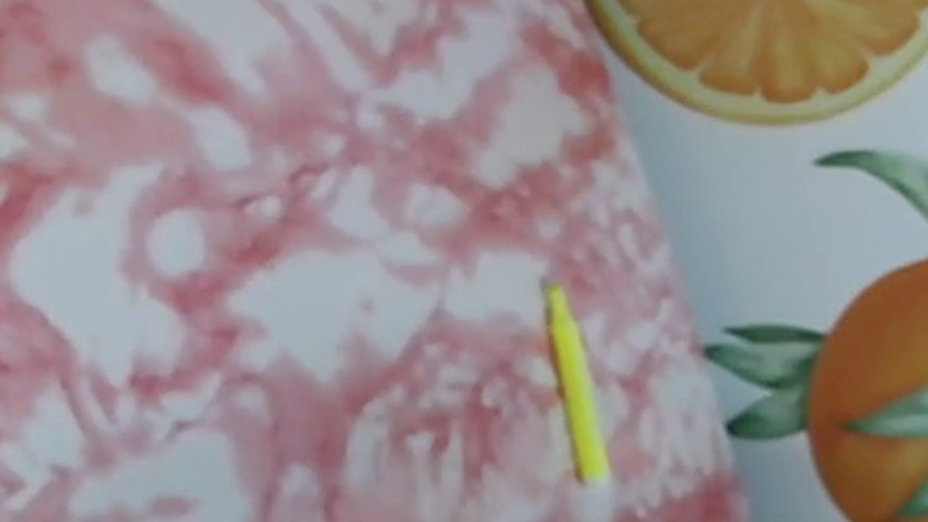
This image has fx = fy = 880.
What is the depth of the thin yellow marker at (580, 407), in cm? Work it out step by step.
Real size ≈ 11.8 cm
Opposite edges: (555, 286), (596, 482)
Size in pixels = sqrt((596 - 555)^2 + (482 - 286)^2) = 200 px
Depth = focal length * real size / size in pixels = 880 * 11.8 / 200 = 51.9 cm
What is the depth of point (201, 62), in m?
0.36
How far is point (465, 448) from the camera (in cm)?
42.1
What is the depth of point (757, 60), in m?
0.70
